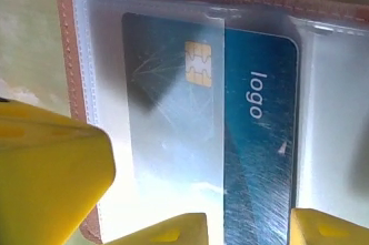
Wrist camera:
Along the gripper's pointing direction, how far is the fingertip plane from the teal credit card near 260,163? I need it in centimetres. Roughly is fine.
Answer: 2 cm
